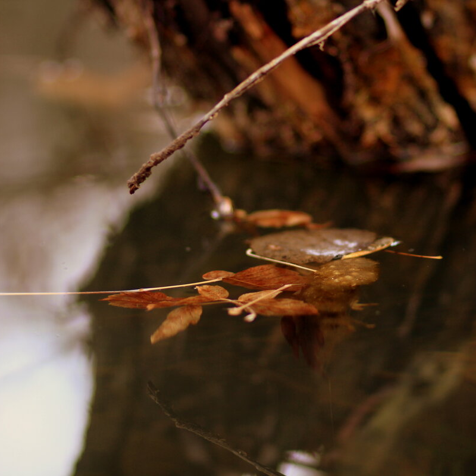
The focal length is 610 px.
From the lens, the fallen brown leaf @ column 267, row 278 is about 27.2 centimeters away.
